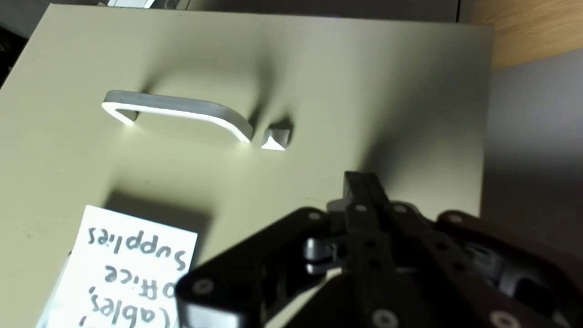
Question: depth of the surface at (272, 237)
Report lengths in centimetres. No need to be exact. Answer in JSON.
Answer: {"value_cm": 11}

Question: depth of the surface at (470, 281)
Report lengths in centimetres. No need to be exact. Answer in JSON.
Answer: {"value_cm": 8}

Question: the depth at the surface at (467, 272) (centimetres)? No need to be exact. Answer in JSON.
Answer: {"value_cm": 9}

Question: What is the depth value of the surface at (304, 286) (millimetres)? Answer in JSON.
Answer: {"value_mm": 119}

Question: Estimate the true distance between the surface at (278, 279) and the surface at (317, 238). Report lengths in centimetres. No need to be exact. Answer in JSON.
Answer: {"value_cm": 2}

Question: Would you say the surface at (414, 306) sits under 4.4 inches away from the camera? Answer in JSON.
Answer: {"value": true}

